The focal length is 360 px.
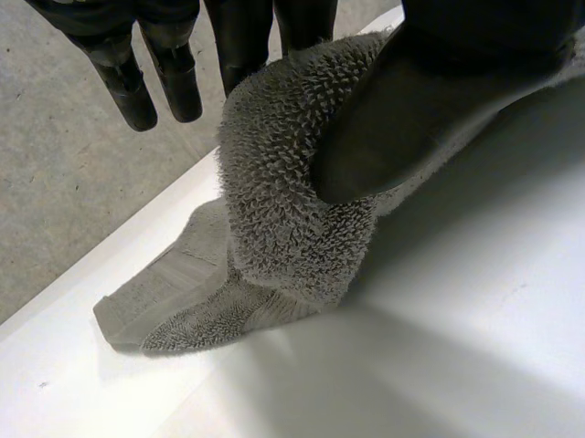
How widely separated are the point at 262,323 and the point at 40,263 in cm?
57.6

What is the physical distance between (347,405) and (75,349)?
28.9cm

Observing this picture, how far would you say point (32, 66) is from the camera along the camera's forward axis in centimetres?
57.3

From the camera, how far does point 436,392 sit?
0.454 ft

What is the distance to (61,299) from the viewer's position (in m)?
0.468

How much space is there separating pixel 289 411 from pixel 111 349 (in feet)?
0.656

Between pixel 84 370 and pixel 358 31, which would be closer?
pixel 84 370

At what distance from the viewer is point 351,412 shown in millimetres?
150

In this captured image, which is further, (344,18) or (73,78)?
(344,18)

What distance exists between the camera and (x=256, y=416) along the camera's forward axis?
17.3cm

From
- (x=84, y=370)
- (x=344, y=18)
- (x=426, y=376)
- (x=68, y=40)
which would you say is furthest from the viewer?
(x=344, y=18)

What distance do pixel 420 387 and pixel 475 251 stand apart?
0.076 m

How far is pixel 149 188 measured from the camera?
69.7 centimetres

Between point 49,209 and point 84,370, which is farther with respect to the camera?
point 49,209

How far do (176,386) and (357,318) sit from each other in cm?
12.1

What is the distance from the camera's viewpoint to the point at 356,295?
0.199 m

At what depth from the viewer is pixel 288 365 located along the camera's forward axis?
187 mm

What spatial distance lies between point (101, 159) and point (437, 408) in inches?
26.59

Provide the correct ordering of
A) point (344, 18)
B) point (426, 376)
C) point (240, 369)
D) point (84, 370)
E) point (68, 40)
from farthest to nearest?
point (344, 18)
point (68, 40)
point (84, 370)
point (240, 369)
point (426, 376)

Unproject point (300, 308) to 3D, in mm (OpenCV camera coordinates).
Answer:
(4, 50, 205)

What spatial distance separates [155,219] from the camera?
588 millimetres

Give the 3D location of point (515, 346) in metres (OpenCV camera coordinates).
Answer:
(0.085, 0.048, 0.136)

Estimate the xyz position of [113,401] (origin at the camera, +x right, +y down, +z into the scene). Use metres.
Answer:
(-0.121, 0.121, 0.239)
